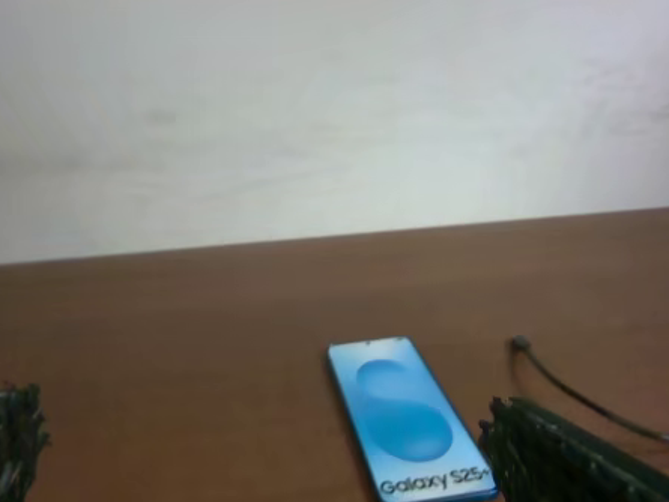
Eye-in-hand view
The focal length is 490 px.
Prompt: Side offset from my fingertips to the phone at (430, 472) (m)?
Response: That's 0.10 m to the right.

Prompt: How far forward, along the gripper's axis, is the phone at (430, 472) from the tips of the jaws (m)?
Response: Looks like 0.14 m.

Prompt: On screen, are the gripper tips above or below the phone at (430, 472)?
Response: The gripper tips appear above the phone at (430, 472) in the picture.

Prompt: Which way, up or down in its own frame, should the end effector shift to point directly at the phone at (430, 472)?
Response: It's down in the gripper's frame.

